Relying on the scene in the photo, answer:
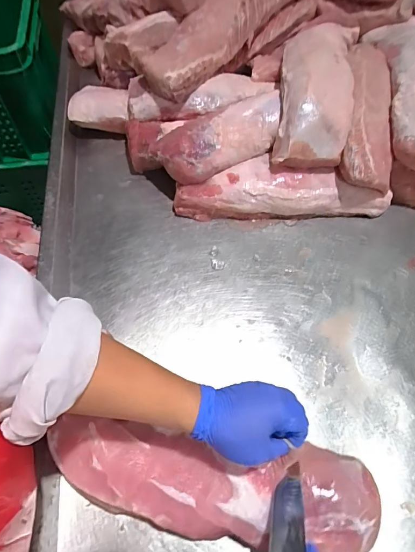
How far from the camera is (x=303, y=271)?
647 millimetres

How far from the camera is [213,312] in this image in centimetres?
59.9

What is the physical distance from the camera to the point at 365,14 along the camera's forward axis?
0.846 m

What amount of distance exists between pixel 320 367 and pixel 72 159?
25.94 inches

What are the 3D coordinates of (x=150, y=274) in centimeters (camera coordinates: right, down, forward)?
(-10.1, -0.3, 63.6)

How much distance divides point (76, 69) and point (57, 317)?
0.903 m

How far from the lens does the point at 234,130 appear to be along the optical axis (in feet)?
2.231

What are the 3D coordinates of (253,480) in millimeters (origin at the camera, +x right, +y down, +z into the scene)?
(54, 238, 416)

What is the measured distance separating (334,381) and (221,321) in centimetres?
19.5

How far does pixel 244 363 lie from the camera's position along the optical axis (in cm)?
55.1

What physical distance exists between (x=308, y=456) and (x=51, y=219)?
1.878 feet

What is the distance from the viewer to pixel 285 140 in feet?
2.157

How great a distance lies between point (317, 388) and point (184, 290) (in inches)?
10.37

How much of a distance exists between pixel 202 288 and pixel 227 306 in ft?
0.177

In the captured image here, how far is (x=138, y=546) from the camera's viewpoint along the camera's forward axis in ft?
1.395

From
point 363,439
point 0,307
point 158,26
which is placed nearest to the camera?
point 0,307

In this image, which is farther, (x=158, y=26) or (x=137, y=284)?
(x=158, y=26)

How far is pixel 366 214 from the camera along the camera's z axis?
71.3cm

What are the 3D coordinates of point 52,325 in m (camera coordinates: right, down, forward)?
(-0.135, 0.044, 0.315)

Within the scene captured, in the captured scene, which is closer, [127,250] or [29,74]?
[127,250]

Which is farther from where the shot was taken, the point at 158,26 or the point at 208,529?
the point at 158,26

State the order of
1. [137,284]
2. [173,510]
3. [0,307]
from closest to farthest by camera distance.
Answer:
[0,307], [173,510], [137,284]

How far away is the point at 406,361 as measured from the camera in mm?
558
